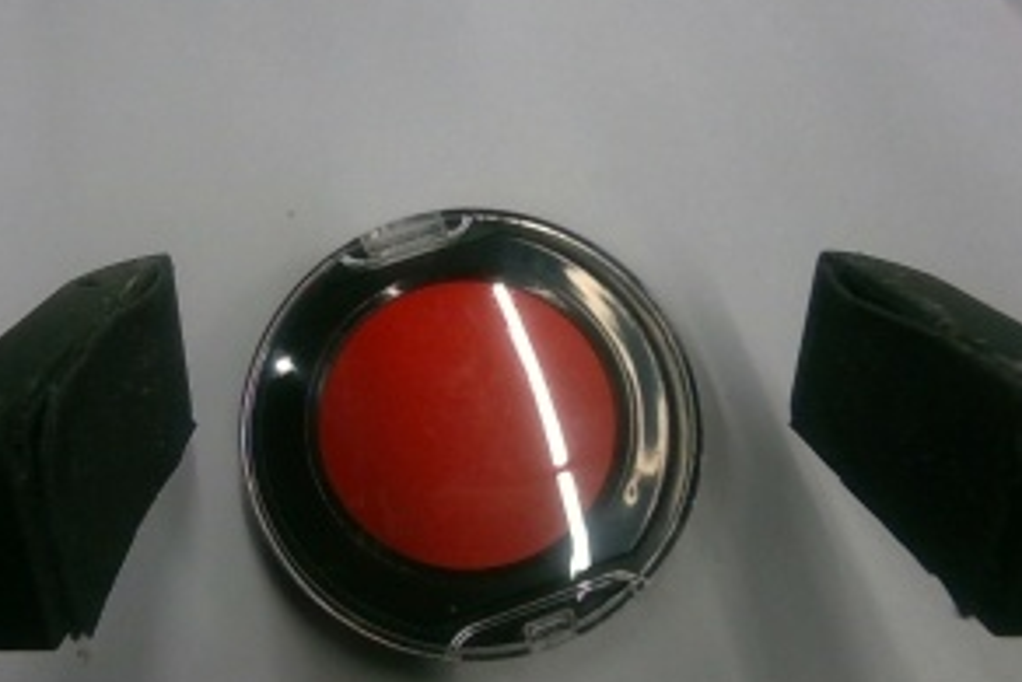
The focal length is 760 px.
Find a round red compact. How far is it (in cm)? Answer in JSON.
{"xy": [470, 417], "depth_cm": 10.3}
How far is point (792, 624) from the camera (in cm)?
9.8
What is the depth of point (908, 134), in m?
0.127
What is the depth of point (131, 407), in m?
0.082
